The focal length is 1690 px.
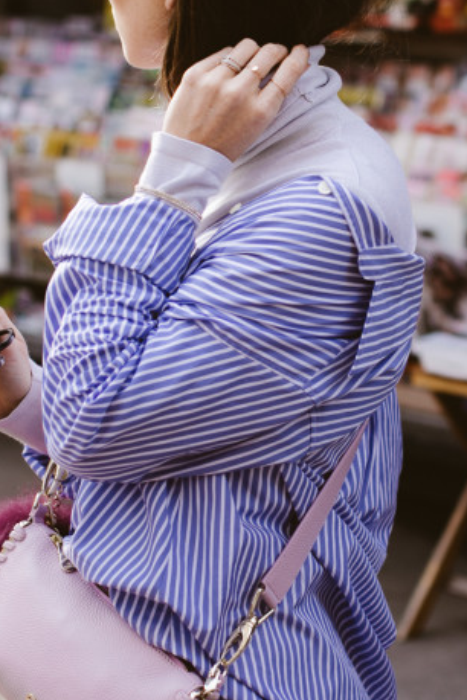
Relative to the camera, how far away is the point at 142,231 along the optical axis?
1577mm

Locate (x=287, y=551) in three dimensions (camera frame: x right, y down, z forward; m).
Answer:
(0.05, 0.19, 1.63)

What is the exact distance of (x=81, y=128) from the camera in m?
6.79

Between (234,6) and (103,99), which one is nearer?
(234,6)

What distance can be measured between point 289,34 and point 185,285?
281 millimetres

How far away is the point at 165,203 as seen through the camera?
5.21 feet

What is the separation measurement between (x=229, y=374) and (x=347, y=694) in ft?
1.30

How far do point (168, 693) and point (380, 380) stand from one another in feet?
1.16

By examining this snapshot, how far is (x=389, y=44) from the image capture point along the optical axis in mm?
2070

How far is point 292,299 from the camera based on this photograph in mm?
1545

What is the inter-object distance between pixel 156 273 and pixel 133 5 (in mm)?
292

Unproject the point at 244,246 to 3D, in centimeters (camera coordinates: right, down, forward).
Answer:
(1, -10, 156)

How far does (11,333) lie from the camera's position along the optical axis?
6.15 ft

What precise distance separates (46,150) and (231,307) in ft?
17.5

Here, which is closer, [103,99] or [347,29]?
[347,29]

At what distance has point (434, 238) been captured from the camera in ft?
17.3

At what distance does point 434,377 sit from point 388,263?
292cm

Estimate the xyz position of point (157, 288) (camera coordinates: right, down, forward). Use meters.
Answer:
(-0.07, -0.06, 1.57)

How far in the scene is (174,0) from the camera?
1637mm

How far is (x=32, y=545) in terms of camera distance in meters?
1.73

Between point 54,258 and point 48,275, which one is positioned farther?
point 48,275
